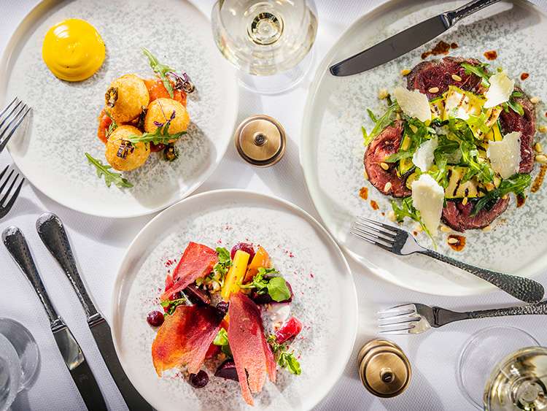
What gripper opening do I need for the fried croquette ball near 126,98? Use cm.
4.3 cm, roughly.
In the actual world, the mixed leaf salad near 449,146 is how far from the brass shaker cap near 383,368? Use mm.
Close to 209 mm.
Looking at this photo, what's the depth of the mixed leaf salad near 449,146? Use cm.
Looks like 63.0 cm.
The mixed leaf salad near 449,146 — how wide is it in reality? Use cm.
About 15.4 cm, judging by the image.
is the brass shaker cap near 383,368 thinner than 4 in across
yes
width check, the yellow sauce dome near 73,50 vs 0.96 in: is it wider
yes
